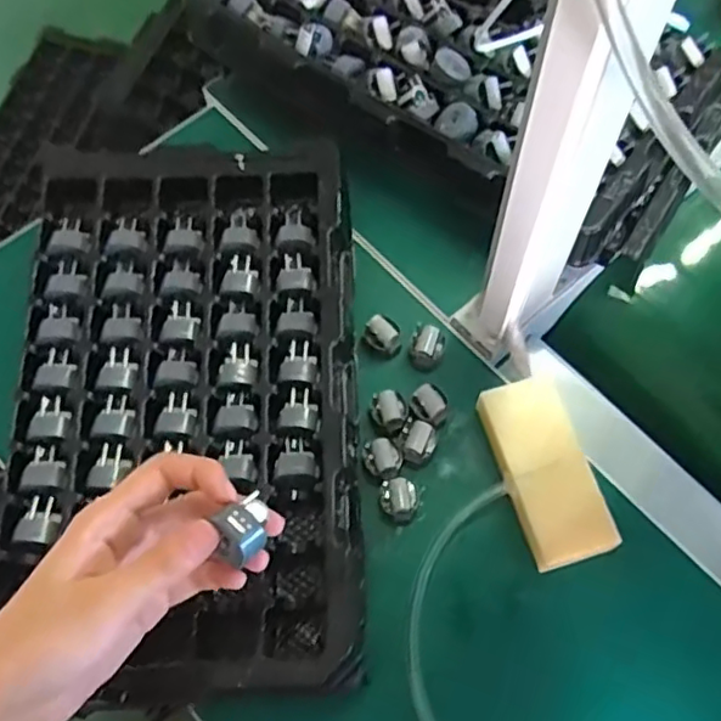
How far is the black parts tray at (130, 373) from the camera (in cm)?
43.0
